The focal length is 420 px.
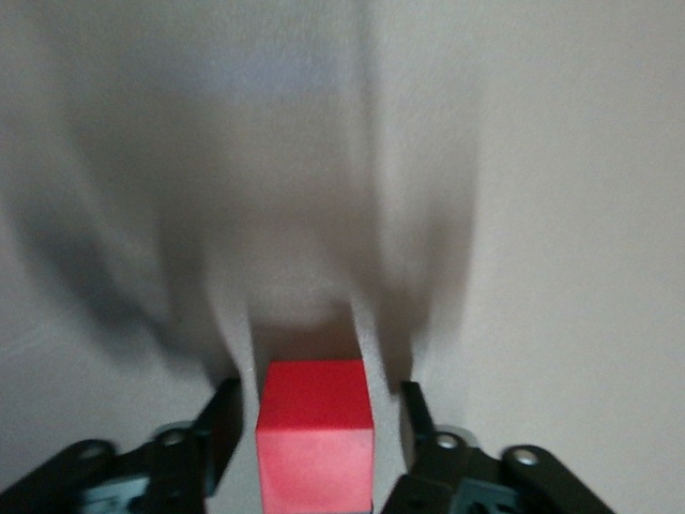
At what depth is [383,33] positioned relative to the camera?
0.360 ft

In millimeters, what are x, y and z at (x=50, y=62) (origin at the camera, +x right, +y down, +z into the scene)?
(-78, -52, 109)

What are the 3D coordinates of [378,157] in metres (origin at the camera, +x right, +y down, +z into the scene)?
(0.010, -0.031, 0.122)

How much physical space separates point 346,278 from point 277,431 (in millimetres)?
51

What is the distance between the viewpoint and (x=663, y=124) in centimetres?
12.3

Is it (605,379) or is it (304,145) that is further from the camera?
(605,379)

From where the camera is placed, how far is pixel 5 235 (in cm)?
12.6

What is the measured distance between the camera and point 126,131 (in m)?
0.12

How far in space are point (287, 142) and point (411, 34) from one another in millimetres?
44

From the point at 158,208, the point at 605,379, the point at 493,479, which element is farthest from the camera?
the point at 605,379

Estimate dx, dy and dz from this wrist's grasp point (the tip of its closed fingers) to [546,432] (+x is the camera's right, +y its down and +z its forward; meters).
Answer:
(0.094, 0.009, 0.007)

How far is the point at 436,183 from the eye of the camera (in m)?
0.13

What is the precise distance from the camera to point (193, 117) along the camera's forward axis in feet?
0.38

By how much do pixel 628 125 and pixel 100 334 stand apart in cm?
18.2

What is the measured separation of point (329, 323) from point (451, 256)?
4.7 cm

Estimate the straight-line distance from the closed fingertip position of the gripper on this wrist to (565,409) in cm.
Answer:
9.9

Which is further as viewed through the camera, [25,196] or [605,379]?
[605,379]

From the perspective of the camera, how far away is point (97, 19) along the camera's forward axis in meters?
0.11

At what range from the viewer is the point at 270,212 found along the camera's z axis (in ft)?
0.42

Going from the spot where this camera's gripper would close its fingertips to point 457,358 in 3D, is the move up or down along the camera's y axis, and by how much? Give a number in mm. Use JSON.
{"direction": "up", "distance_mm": 27}

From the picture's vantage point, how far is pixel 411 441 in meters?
0.12

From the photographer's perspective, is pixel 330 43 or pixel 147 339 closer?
pixel 330 43

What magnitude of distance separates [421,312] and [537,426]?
3.04 inches

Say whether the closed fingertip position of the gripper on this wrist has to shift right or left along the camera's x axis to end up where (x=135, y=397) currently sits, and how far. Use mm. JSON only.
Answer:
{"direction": "left", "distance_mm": 67}

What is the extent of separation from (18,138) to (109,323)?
62 mm

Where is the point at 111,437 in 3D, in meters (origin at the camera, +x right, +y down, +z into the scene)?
(-0.090, 0.068, 0.159)

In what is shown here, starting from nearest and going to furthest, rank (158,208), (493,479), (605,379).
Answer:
(493,479) < (158,208) < (605,379)
